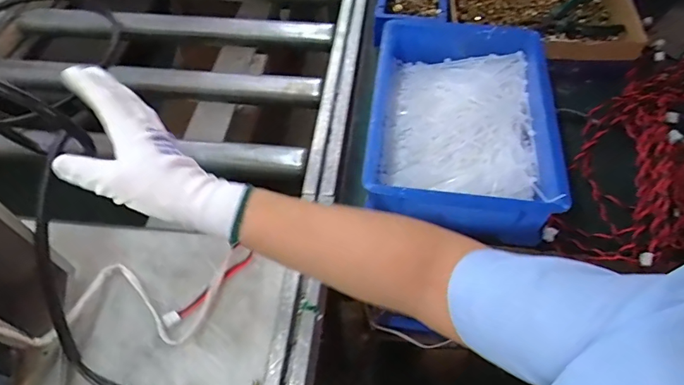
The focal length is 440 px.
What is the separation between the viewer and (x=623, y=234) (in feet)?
1.599

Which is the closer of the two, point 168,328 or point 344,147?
point 168,328

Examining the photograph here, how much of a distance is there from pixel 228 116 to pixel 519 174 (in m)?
0.672

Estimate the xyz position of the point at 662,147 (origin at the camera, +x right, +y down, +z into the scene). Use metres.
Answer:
(0.383, -0.054, 0.520)

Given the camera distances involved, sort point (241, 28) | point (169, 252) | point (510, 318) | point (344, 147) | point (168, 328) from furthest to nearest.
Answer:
point (241, 28) > point (344, 147) > point (169, 252) > point (168, 328) > point (510, 318)

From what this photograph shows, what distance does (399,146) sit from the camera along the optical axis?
1.768 feet

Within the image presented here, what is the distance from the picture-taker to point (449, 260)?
1.135 ft

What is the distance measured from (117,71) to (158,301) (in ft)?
1.425

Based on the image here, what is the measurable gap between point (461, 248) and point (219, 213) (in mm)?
198

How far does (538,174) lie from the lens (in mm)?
494

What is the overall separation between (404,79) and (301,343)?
371 millimetres

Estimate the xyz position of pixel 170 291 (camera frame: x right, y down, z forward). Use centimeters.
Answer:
(-19.0, 11.0, 49.5)

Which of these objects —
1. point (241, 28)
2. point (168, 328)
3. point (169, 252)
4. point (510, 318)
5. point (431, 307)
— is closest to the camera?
point (510, 318)

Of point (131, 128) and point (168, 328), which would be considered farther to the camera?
point (168, 328)

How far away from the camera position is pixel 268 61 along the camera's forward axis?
1135 mm

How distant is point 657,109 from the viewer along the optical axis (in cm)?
59.5

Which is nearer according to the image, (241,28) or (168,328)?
(168,328)

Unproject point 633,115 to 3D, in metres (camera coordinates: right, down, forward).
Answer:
(0.392, -0.104, 0.589)

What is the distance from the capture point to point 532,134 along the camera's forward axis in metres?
0.533

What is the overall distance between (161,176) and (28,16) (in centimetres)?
73.7

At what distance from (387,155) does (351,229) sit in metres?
0.210

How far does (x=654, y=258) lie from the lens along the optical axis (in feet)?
1.556

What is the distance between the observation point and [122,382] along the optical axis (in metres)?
0.438
